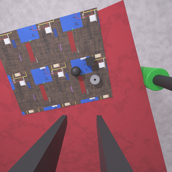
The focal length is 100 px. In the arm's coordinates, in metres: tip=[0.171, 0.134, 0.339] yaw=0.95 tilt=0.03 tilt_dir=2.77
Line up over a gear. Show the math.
Gear: at (95, 80)
Going straight down, the gripper lands at: (87, 79)
Error right in the image ≈ 0.032 m
Error up in the image ≈ 0.000 m
Image right, in the arm's axes = (cos(yaw), sin(yaw)) = (cos(0.95), sin(0.95)) = (0.582, 0.813)
Image up, in the arm's axes = (-sin(yaw), cos(yaw)) = (-0.813, 0.582)
Move = error right * image right + error up * image up = 0.032 * (0.582, 0.813) + 0.000 * (-0.813, 0.582) = (0.019, 0.026) m
New position = tip + move = (0.171, 0.134) + (0.019, 0.026) = (0.190, 0.160) m
Distance to move = sqrt(0.019^2 + 0.026^2) = 0.032 m
Already lined up (within 0.02 m)? 0.032 >= 0.02, so no
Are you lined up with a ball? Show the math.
Ball: at (75, 71)
Going straight down, the gripper lands at: (87, 79)
Error right in the image ≈ -0.042 m
Error up in the image ≈ 0.040 m
Image right, in the arm's axes = (cos(yaw), sin(yaw)) = (cos(0.95), sin(0.95)) = (0.582, 0.813)
Image up, in the arm's axes = (-sin(yaw), cos(yaw)) = (-0.813, 0.582)
Move = error right * image right + error up * image up = -0.042 * (0.582, 0.813) + 0.040 * (-0.813, 0.582) = (-0.057, -0.011) m
New position = tip + move = (0.171, 0.134) + (-0.057, -0.011) = (0.114, 0.123) m
Distance to move = sqrt((-0.057)^2 + (-0.011)^2) = 0.058 m
Lined up (within 0.02 m)? 0.058 >= 0.02, so no
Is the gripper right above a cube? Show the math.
Cube: at (89, 61)
Going straight down, the gripper lands at: (87, 79)
Error right in the image ≈ 0.011 m
Error up in the image ≈ 0.076 m
Image right, in the arm's axes = (cos(yaw), sin(yaw)) = (cos(0.95), sin(0.95)) = (0.582, 0.813)
Image up, in the arm's axes = (-sin(yaw), cos(yaw)) = (-0.813, 0.582)
Move = error right * image right + error up * image up = 0.011 * (0.582, 0.813) + 0.076 * (-0.813, 0.582) = (-0.055, 0.053) m
New position = tip + move = (0.171, 0.134) + (-0.055, 0.053) = (0.116, 0.187) m
Distance to move = sqrt((-0.055)^2 + 0.053^2) = 0.076 m
Lined up (within 0.02 m)? 0.076 >= 0.02, so no
